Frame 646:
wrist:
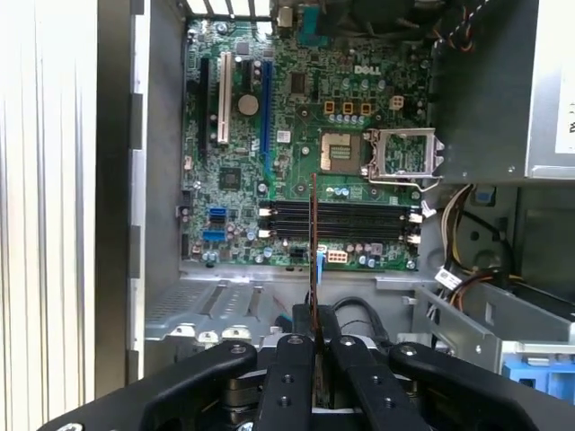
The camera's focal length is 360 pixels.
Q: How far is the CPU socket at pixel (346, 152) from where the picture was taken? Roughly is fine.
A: 360 mm.
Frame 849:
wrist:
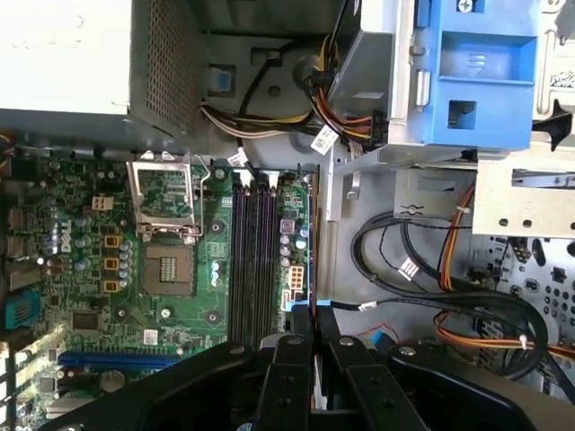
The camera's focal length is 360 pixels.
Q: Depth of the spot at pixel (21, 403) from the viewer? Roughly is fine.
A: 297 mm.
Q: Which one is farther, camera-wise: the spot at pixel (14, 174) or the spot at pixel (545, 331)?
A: The spot at pixel (14, 174).
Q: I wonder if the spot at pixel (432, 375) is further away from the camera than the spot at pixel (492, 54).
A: No.
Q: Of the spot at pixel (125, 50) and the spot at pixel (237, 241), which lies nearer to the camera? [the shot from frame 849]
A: The spot at pixel (125, 50).
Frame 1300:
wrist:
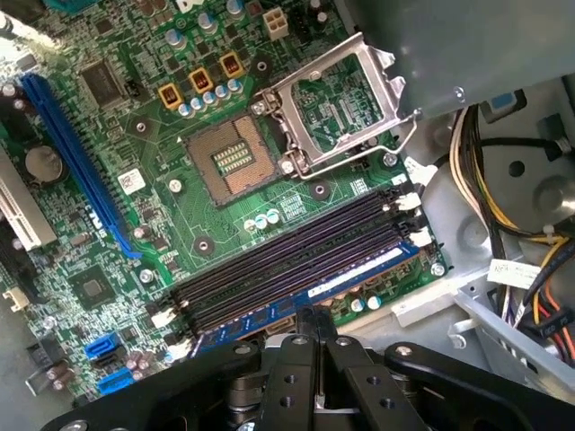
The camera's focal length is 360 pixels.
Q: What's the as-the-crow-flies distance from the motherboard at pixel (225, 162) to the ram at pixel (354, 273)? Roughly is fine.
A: 94 mm.
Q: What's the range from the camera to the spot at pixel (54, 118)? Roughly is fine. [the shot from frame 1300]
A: 187 mm.
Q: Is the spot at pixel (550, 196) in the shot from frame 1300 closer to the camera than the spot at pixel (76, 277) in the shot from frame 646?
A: Yes.
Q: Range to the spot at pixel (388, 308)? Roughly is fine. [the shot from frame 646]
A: 387 mm.
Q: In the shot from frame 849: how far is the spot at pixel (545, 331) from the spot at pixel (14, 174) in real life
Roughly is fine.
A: 383 mm.
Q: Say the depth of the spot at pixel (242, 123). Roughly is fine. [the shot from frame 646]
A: 357 mm.
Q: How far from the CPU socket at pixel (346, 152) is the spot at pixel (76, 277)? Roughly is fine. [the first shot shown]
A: 317 mm.
